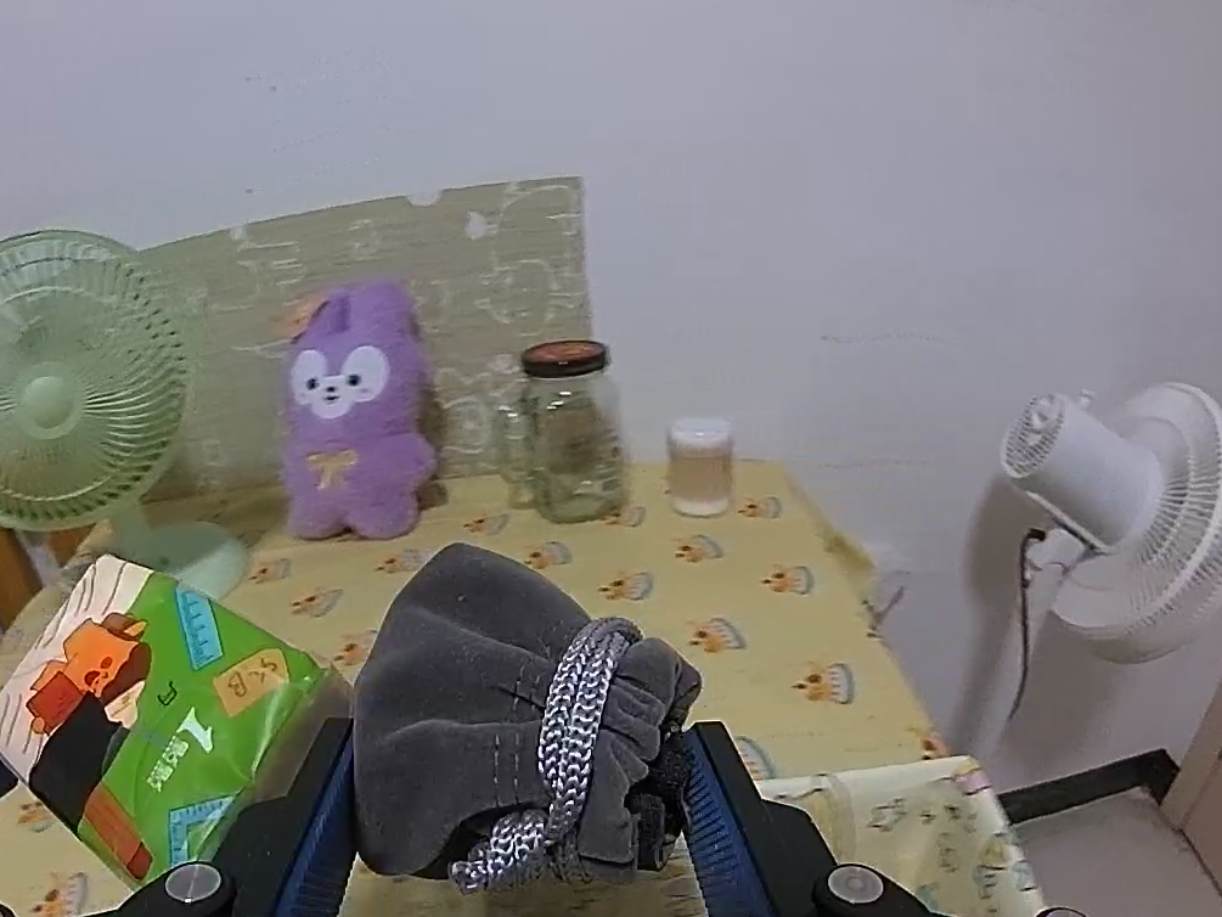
Pushing the green fan located at (55, 393) to the plush located at (358, 412) moves it, in depth from the camera, farther
In this shot, the vertical image direction of the soft-sided bin located at (894, 808) with respect to the green fan located at (55, 393) is down.
In this photo, the way the green fan located at (55, 393) must go, left or right, to reach the plush located at (358, 412) is right.
Vertical direction in the photo, the pouch located at (506, 723) to the plush located at (358, 412): up.
Vertical direction in the photo, the jar located at (572, 432) to the soft-sided bin located at (894, 808): down.
Carrying the jar located at (572, 432) to the green fan located at (55, 393) means a horizontal move to the left in the frame.
The depth of the jar located at (572, 432) relative to the soft-sided bin located at (894, 808), from the camera's perspective: farther.
In this photo, the way the green fan located at (55, 393) must go, left or right, to reach the pouch located at (506, 723) is right.
